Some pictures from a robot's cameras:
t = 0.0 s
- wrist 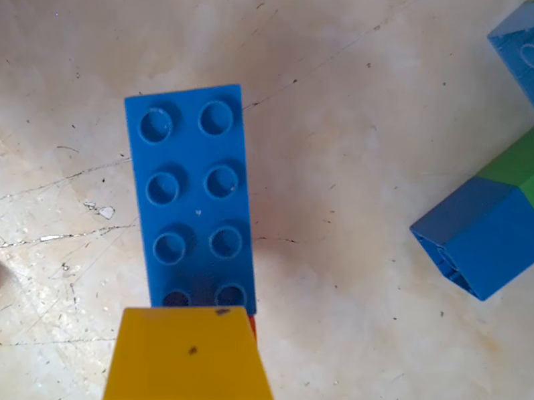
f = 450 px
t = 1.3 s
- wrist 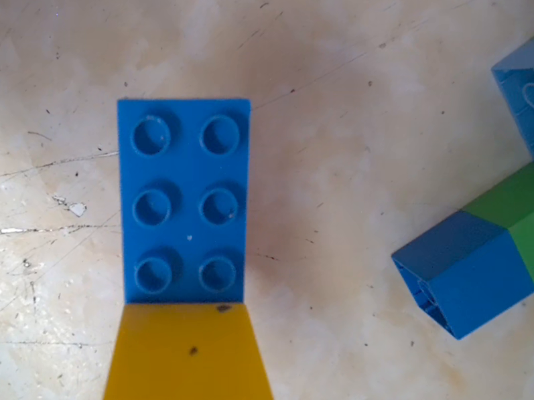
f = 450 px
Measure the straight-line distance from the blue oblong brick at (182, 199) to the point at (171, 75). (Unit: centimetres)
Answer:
It comes to 10.3 cm.
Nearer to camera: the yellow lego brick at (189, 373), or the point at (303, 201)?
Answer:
Closer: the yellow lego brick at (189, 373)
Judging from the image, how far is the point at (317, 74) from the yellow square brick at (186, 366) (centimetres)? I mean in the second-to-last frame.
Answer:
Approximately 16.6 cm.
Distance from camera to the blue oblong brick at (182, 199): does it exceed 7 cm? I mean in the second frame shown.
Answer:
yes
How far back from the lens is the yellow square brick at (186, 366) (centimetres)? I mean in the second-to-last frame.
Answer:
Roughly 8.8 cm from the viewpoint.
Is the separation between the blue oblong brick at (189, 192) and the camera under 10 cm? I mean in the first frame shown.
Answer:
no
